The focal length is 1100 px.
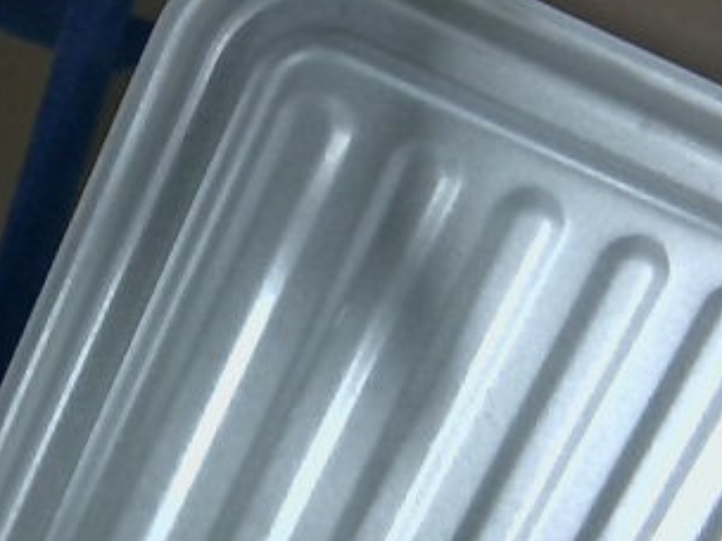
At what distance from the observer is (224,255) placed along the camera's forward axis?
0.623ft

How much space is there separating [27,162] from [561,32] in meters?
0.092

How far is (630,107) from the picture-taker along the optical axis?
0.617 ft

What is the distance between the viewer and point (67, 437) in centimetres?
19.3

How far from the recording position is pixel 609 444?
0.200m

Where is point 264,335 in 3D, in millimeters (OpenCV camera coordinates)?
(-17, 11, 193)

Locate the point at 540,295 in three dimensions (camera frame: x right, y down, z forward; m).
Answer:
(0.031, 0.004, 0.194)

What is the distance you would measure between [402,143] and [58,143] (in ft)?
0.193

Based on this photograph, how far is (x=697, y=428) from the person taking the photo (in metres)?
0.200

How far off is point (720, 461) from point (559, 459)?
29mm

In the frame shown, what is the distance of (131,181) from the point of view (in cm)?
18.5

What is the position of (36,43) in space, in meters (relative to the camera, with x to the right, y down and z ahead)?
(-0.054, -0.038, 0.183)

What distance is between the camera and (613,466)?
7.89 inches

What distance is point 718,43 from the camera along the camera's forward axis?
0.626 ft

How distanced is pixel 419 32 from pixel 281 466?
79 mm

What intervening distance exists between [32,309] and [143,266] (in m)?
0.021

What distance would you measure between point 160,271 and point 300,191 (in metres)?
0.028

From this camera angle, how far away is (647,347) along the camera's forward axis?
197mm
